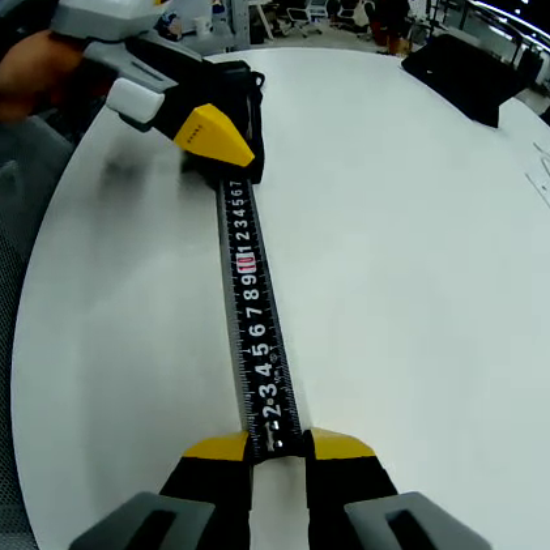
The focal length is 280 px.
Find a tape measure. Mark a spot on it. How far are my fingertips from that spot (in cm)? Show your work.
Where the fingertips would meet: at (278, 428), depth: about 12.5 cm
Tape measure: at (258, 353), depth: about 12.7 cm
Ahead = object depth - fingertip depth = 12.7 - 12.5 = 0.2 cm
Right of the fingertips: about -1.0 cm
Down from the fingertips: about -3.8 cm
Distance = sqrt(ahead^2 + right^2 + down^2) = sqrt(0.2^2 + (-1.0)^2 + (-3.8)^2) = 3.9 cm
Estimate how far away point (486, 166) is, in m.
0.220
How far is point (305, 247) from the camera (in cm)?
17.0
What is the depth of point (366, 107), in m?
0.257
